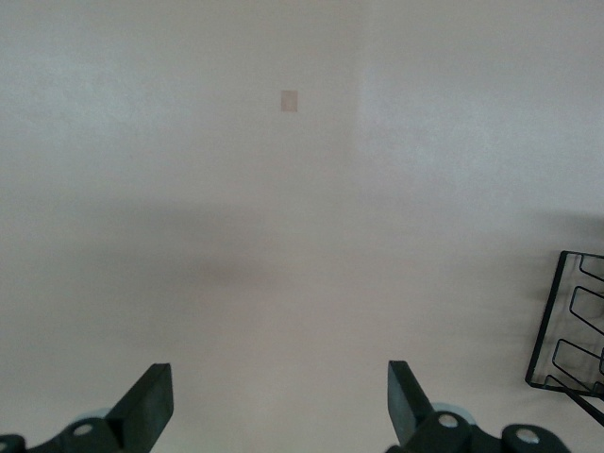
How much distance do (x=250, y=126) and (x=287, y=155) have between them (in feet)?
0.224

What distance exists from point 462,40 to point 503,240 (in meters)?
0.298

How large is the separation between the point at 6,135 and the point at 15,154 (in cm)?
3.0

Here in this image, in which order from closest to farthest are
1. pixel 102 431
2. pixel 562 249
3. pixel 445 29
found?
pixel 102 431 → pixel 445 29 → pixel 562 249

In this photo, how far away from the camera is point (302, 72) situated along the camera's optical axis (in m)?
0.526

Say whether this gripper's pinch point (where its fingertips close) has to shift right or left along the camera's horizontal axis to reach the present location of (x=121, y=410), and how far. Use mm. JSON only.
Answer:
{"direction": "left", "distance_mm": 48}

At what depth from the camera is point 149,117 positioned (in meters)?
0.544

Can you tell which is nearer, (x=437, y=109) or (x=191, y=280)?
(x=437, y=109)

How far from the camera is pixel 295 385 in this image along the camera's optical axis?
60.7 centimetres

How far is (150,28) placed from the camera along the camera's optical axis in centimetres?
52.3

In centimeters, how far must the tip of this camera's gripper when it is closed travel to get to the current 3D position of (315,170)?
41.5

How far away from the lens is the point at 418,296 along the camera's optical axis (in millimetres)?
576

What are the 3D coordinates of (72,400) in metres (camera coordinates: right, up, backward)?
(-0.401, -0.293, -0.624)

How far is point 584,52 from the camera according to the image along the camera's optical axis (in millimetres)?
510

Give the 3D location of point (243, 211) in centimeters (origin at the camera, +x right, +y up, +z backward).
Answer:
(-9.4, 2.9, -56.2)

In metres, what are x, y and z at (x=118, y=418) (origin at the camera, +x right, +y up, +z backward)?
(-0.059, -0.059, -0.114)

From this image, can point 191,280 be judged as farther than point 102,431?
Yes

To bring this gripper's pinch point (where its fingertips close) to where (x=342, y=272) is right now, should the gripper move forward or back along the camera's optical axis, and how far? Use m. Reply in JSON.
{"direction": "forward", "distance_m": 0.409}

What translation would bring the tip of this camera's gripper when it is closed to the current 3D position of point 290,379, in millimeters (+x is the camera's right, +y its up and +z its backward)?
(-14, -185, -441)

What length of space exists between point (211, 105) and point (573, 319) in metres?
0.649

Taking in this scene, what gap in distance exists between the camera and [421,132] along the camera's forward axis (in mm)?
535

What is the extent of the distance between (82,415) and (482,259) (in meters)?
0.719

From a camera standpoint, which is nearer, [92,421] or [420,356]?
[92,421]

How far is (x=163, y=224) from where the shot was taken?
1.870 feet

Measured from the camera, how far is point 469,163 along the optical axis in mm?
540

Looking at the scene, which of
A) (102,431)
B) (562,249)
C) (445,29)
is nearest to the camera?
(102,431)

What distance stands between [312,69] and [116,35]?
289 mm
